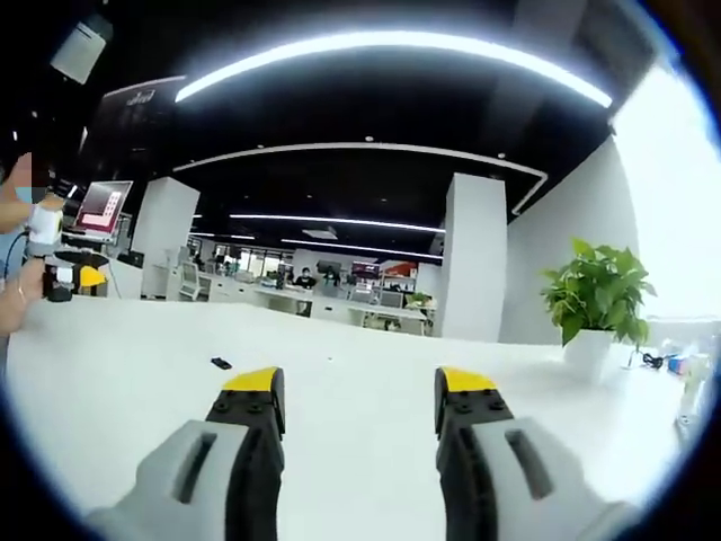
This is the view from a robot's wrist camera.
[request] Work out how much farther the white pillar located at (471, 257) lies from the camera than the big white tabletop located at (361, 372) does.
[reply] Approx. 2.03 m
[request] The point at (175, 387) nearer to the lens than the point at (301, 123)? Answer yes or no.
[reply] Yes
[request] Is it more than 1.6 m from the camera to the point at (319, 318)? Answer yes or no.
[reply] Yes
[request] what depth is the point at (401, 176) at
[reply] Approx. 3.08 m
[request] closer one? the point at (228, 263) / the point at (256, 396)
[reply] The point at (256, 396)
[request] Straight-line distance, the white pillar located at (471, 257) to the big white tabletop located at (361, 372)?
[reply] Approx. 2.41 m
